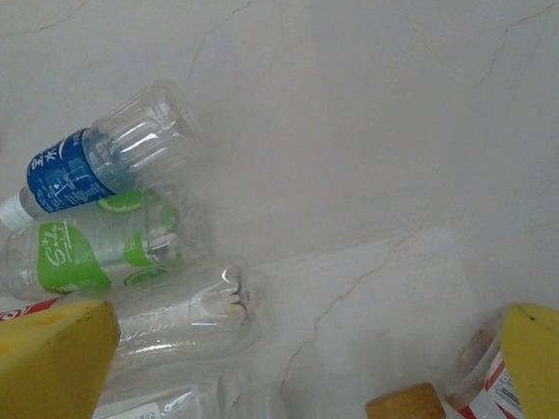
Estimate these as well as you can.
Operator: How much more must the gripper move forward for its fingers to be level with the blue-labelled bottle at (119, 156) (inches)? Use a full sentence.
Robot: Measured along the approach axis, the fingertips are short of the blue-labelled bottle at (119, 156) by 6.9 inches.
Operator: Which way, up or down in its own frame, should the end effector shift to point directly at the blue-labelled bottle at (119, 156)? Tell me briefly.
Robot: You'd move down.
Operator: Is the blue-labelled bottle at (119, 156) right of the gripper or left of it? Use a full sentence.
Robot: Measured against the claw, the blue-labelled bottle at (119, 156) lies left.
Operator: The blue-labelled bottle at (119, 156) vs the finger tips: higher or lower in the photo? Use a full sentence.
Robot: The blue-labelled bottle at (119, 156) is higher in the photo.
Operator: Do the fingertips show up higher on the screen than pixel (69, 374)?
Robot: Yes.
